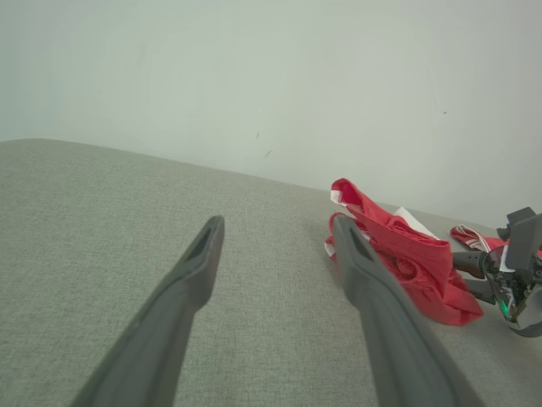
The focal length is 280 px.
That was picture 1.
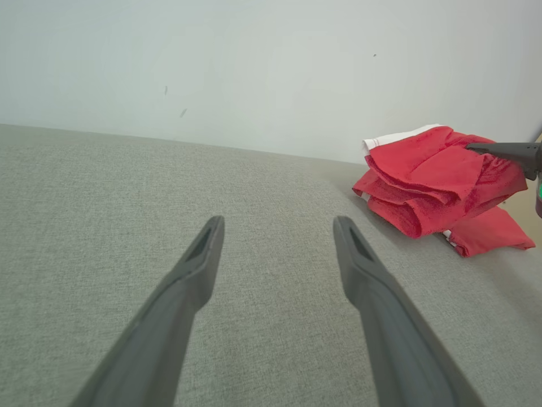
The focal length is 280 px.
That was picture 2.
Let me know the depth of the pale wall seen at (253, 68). The image puts the pale wall seen at (253, 68) at a depth of 50.0 centimeters.
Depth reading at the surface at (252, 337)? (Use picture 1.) The distance from the camera to the surface at (252, 337) comes out to 21.3 centimeters.
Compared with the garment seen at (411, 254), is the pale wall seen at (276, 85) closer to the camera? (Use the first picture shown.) no
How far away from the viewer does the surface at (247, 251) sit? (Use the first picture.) The surface at (247, 251) lies at roughly 29.1 centimeters from the camera.
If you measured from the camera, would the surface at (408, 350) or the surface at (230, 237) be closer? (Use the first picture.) Looking at the surface at (408, 350) and the surface at (230, 237), what sits nearer the lens is the surface at (408, 350).
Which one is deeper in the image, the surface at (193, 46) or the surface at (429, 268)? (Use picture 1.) Given the surface at (429, 268) and the surface at (193, 46), the farther one from the lens is the surface at (193, 46).
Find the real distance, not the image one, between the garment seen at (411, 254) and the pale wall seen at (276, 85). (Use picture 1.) The real-world distance between the garment seen at (411, 254) and the pale wall seen at (276, 85) is approximately 39.3 centimeters.
